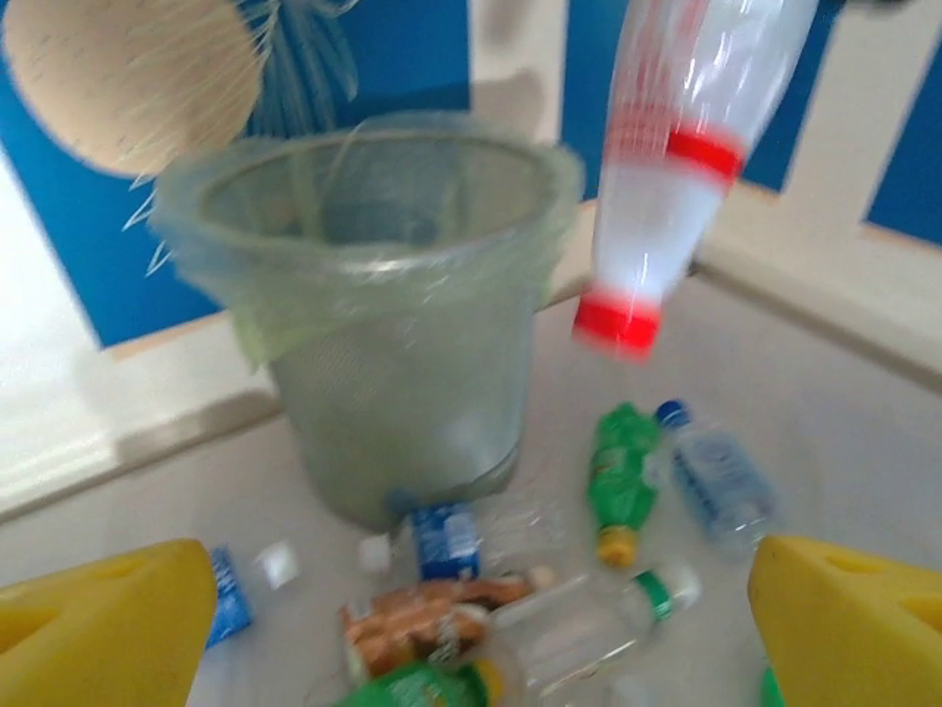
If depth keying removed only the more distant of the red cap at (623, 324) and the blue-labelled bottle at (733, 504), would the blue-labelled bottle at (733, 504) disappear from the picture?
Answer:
Yes.
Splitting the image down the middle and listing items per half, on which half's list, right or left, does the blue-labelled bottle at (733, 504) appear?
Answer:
Right.
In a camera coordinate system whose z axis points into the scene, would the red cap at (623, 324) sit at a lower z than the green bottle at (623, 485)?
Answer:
Yes.
